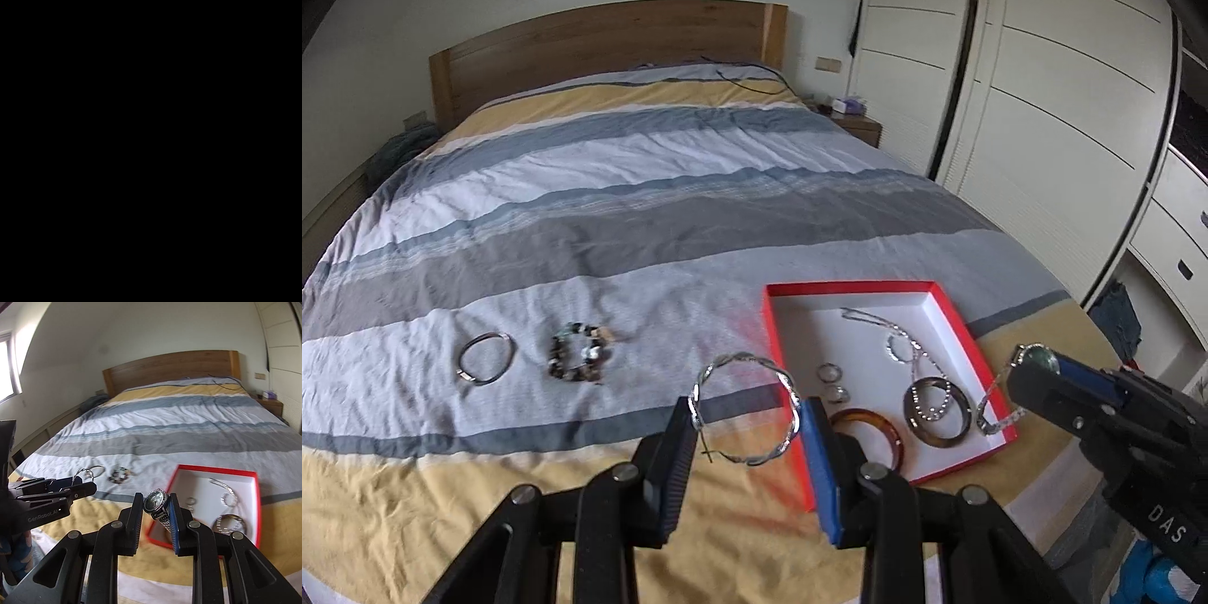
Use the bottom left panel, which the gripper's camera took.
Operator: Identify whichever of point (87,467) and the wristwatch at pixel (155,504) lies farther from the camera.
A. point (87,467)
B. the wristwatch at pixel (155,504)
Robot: A
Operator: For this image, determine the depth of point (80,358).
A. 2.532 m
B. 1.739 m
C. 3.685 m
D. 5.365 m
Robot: B
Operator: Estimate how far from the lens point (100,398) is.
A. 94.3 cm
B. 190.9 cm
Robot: B
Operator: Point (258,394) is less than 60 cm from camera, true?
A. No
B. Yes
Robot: A
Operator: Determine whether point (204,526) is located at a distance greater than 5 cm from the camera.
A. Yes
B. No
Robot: A
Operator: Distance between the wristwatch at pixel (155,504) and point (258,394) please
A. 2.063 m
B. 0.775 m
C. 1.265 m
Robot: A
